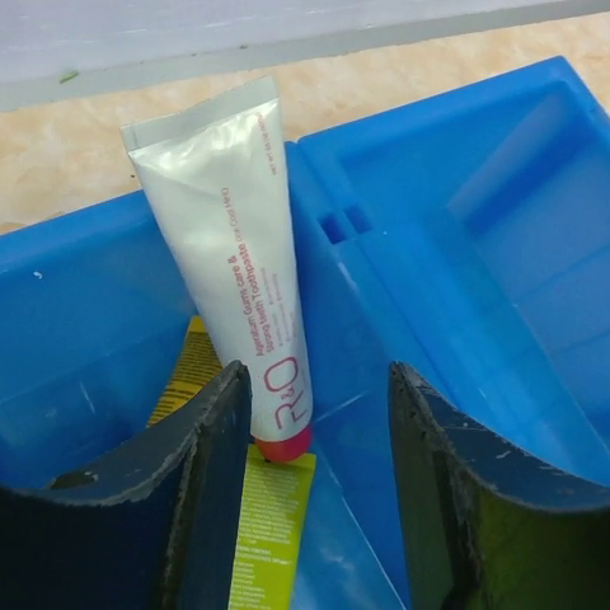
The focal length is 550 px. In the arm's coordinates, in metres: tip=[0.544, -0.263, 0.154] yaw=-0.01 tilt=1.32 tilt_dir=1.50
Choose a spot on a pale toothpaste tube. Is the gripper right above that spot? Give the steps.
Pale toothpaste tube: pixel (207, 151)
Where the gripper would land: (266, 441)
Error right in the picture ≈ -0.036 m
Error up in the picture ≈ 0.061 m
Picture right, in the arm's axes = (cos(yaw), sin(yaw)) = (cos(-0.01), sin(-0.01)) = (1.000, -0.010)
Picture up, in the arm's axes = (-sin(yaw), cos(yaw)) = (0.010, 1.000)
Move = error right · picture right + error up · picture up = -0.036 · (1.000, -0.010) + 0.061 · (0.010, 1.000) = (-0.035, 0.061) m
New position = tip + move = (0.544, -0.263) + (-0.035, 0.061) = (0.509, -0.202) m
Length of the move = √((-0.035)² + 0.061²) = 0.070 m
Lined up (within 0.02 m)? 0.070 ≥ 0.02, so no
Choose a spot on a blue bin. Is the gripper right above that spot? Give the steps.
Blue bin: pixel (510, 267)
Where the gripper would land: (266, 441)
Error right in the picture ≈ 0.143 m
Error up in the picture ≈ 0.112 m
Picture right, in the arm's axes = (cos(yaw), sin(yaw)) = (cos(-0.01), sin(-0.01)) = (1.000, -0.010)
Picture up, in the arm's axes = (-sin(yaw), cos(yaw)) = (0.010, 1.000)
Move = error right · picture right + error up · picture up = 0.143 · (1.000, -0.010) + 0.112 · (0.010, 1.000) = (0.144, 0.111) m
New position = tip + move = (0.544, -0.263) + (0.144, 0.111) = (0.688, -0.152) m
Length of the move = √(0.144² + 0.111²) = 0.182 m
Lined up (within 0.02 m)? 0.182 ≥ 0.02, so no
